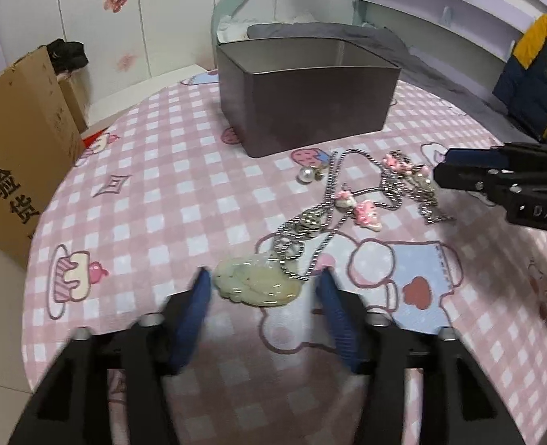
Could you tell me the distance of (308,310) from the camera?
11.8cm

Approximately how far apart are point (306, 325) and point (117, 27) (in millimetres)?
1374

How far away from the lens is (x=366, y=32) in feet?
3.627

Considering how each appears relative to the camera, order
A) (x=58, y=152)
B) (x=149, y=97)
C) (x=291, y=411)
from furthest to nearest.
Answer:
(x=58, y=152)
(x=149, y=97)
(x=291, y=411)

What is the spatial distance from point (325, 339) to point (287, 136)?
0.140m

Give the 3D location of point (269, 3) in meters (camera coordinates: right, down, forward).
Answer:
(-0.011, -1.271, 1.041)

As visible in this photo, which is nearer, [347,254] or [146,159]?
[347,254]

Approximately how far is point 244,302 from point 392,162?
0.155 m

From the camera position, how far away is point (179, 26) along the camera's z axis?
36.12 inches

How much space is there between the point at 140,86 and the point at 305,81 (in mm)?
1236

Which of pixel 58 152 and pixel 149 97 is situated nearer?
pixel 149 97

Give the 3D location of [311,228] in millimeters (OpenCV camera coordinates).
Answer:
(22, 4, 147)

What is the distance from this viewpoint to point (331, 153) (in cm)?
19.0

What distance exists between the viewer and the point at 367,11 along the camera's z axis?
1.300 meters

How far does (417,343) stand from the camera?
66mm

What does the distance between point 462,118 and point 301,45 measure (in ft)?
0.866

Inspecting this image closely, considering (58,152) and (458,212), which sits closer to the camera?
(458,212)

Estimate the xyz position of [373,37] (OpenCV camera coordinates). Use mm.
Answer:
(614, -1097, 1104)

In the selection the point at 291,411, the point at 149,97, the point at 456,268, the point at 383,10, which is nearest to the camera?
the point at 291,411

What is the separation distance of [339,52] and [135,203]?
0.831 feet

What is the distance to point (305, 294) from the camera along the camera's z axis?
12.3cm

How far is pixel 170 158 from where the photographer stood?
0.591 ft

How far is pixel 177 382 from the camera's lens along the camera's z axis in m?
0.093
